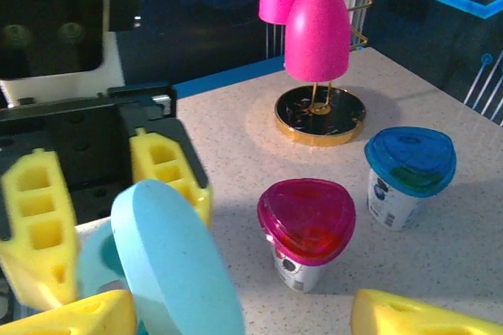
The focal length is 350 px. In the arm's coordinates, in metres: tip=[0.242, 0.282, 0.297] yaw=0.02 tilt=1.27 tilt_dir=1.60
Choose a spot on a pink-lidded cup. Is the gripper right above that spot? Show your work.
Pink-lidded cup: pixel (306, 223)
Where the gripper would land: (244, 331)
Error right in the image ~ 0.056 m
Error up in the image ~ 0.168 m
Image right, in the arm's axes = (cos(yaw), sin(yaw)) = (cos(0.02), sin(0.02)) = (1.000, 0.020)
Image up, in the arm's axes = (-sin(yaw), cos(yaw)) = (-0.020, 1.000)
Move = error right * image right + error up * image up = 0.056 * (1.000, 0.020) + 0.168 * (-0.020, 1.000) = (0.053, 0.169) m
New position = tip + move = (0.242, 0.282) + (0.053, 0.169) = (0.295, 0.451) m
Length of the move = sqrt(0.053**2 + 0.169**2) = 0.177 m
Lined up (within 0.02 m)? 0.177 >= 0.02, so no
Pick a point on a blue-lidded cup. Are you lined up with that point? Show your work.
Blue-lidded cup: pixel (409, 169)
Where the gripper would land: (244, 331)
Error right in the image ~ 0.180 m
Error up in the image ~ 0.240 m
Image right, in the arm's axes = (cos(yaw), sin(yaw)) = (cos(0.02), sin(0.02)) = (1.000, 0.020)
Image up, in the arm's axes = (-sin(yaw), cos(yaw)) = (-0.020, 1.000)
Move = error right * image right + error up * image up = 0.180 * (1.000, 0.020) + 0.240 * (-0.020, 1.000) = (0.175, 0.244) m
New position = tip + move = (0.242, 0.282) + (0.175, 0.244) = (0.417, 0.526) m
Length of the move = sqrt(0.175**2 + 0.244**2) = 0.300 m
Lined up (within 0.02 m)? 0.300 >= 0.02, so no
